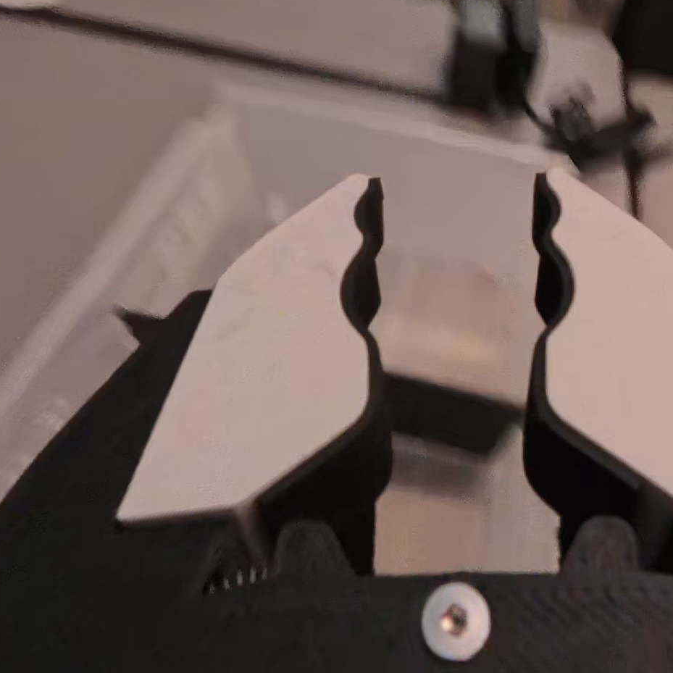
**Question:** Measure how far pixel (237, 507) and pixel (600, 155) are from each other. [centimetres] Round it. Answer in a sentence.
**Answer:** Pixel (600, 155) lies at a distance from pixel (237, 507) of about 45 cm.

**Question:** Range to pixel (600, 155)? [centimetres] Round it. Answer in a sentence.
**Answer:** Along the camera's viewing axis, pixel (600, 155) is 42 cm out.

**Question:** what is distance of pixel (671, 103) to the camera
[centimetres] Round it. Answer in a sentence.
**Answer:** From the lens, pixel (671, 103) is about 52 cm away.

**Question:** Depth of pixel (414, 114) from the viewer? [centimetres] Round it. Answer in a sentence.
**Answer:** The camera is separated from pixel (414, 114) by 48 cm.

